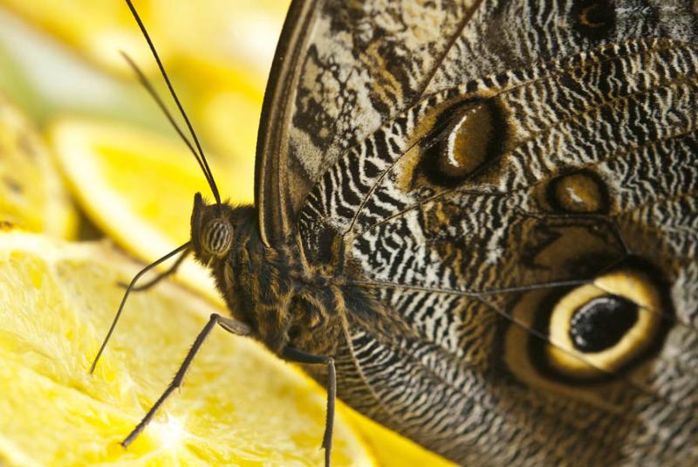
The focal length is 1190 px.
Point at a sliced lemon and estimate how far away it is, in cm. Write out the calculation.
Position in the image: (141, 188)
Opposite edges: (52, 127), (220, 298)
Size in pixels = sqrt((220 - 52)^2 + (298 - 127)^2) = 240 px
Actual size ≈ 2.6 cm
Distance from the camera = focal length * actual size / size in pixels = 1190 * 2.6 / 240 = 12.9 cm
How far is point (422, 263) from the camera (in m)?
0.095
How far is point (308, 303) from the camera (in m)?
0.094
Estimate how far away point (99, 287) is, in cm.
10.6
